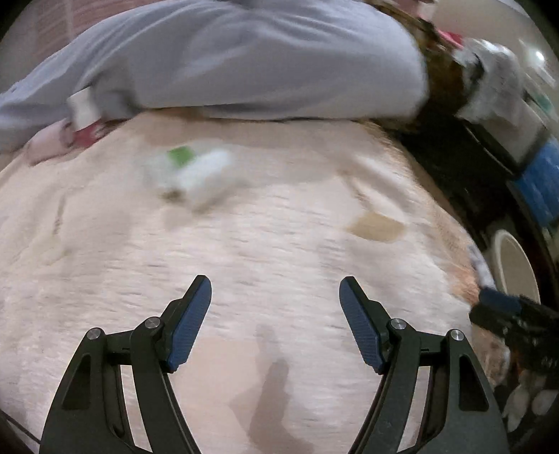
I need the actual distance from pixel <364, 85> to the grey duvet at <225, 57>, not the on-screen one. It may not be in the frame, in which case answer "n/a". 18 centimeters
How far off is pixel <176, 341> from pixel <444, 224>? 29 centimeters
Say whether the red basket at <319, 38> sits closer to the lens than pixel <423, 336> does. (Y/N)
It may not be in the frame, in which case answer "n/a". n/a
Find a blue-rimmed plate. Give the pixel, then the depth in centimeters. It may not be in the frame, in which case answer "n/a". n/a
